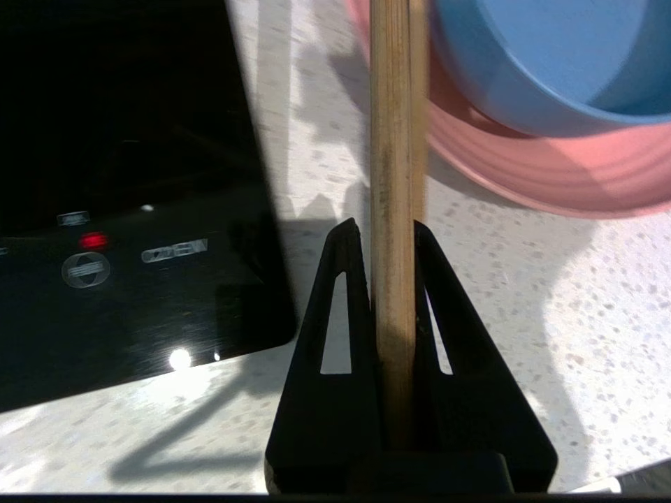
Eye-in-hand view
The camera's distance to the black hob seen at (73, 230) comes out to 6.4 inches.
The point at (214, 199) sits 6.7 inches from the camera.
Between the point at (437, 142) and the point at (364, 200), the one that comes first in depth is the point at (437, 142).
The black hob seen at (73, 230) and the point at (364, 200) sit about 4.2 inches from each other.
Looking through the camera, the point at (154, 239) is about 6.6 inches away.
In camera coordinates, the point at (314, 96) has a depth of 7.0 inches.
